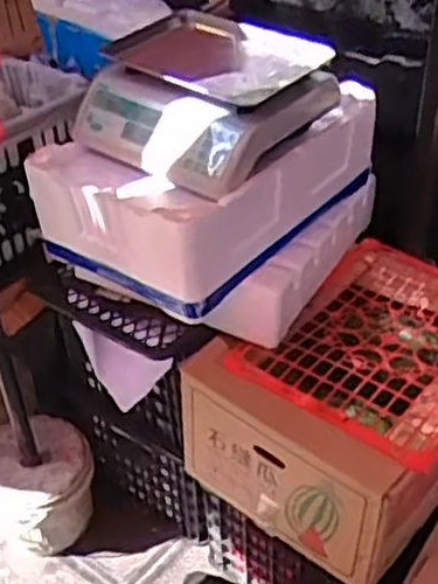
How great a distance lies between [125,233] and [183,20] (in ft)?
1.58

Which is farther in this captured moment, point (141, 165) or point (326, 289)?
point (326, 289)

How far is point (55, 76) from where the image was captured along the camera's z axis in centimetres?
156.5

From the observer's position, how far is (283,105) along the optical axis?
1.22 metres

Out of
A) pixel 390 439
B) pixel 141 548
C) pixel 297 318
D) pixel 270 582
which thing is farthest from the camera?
pixel 141 548

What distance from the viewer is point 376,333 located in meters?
1.35

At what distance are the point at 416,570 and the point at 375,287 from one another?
1.599 feet

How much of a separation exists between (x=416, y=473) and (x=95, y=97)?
765mm

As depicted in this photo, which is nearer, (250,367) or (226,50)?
(250,367)

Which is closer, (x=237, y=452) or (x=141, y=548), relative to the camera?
(x=237, y=452)

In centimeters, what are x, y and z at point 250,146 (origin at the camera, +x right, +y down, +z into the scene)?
(4.6, -21.0, 119.3)

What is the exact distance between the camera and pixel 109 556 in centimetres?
158.3

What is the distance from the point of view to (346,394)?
1.21m

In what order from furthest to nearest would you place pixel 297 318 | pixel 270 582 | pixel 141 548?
pixel 141 548 → pixel 270 582 → pixel 297 318

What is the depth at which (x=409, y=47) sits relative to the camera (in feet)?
4.83

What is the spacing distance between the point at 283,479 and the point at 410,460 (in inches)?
7.57

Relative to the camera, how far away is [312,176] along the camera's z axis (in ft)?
4.40

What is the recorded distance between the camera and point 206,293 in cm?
117.3

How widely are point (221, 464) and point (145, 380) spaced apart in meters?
0.18

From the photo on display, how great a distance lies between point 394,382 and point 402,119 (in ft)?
1.80

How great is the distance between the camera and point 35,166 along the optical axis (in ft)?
4.09

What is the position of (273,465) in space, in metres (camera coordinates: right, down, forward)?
(0.082, 0.258, 1.191)

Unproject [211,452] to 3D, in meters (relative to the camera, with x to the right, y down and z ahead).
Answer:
(-0.011, 0.261, 1.307)
